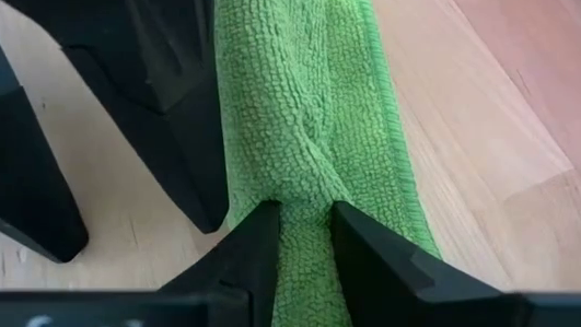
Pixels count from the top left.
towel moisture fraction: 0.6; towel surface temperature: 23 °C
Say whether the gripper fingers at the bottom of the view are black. Yes, they are black.
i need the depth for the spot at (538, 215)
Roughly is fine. 12 centimeters.
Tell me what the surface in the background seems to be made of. It seems to be made of light-coloured wood.
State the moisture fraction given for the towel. The towel's moisture fraction is given as 0.6.
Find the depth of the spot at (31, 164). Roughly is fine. 10 centimeters.
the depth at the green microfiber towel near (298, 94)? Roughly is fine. 12 centimeters.
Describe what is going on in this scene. A green towel is pinched between two black gripper fingers at the bottom of the view. Behind it is a light wooden surface, and other black, angular parts reach in from the upper left.
